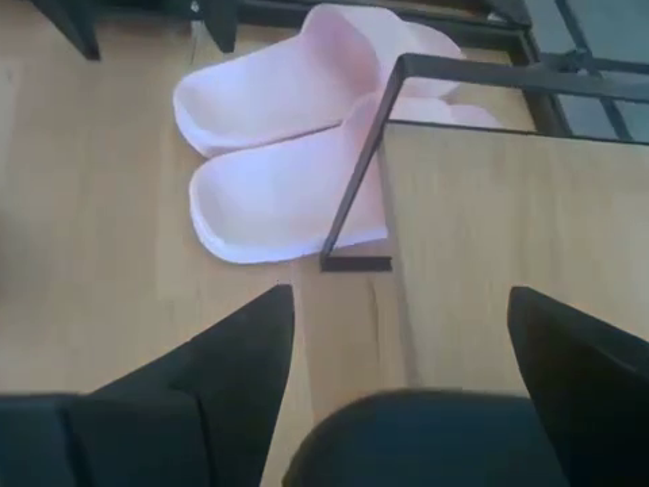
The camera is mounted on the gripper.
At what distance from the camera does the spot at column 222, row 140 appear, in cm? about 30.4cm
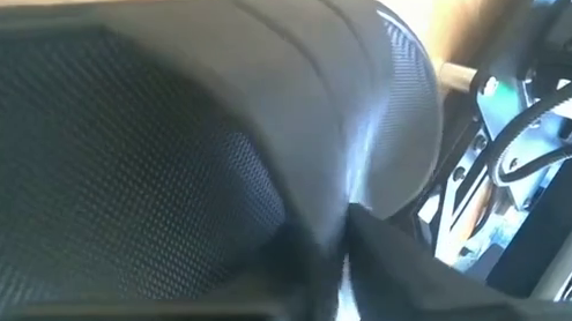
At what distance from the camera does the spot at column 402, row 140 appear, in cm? about 15.6cm
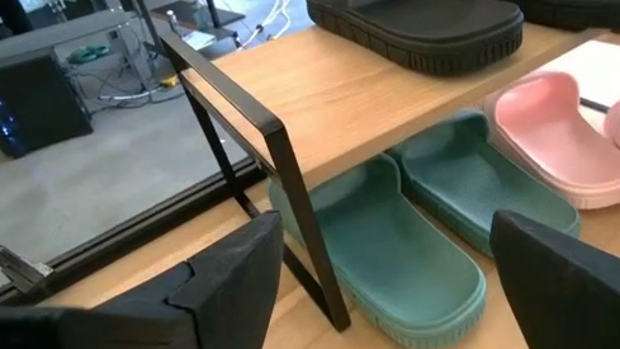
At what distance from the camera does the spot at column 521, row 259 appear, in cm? about 8.9cm
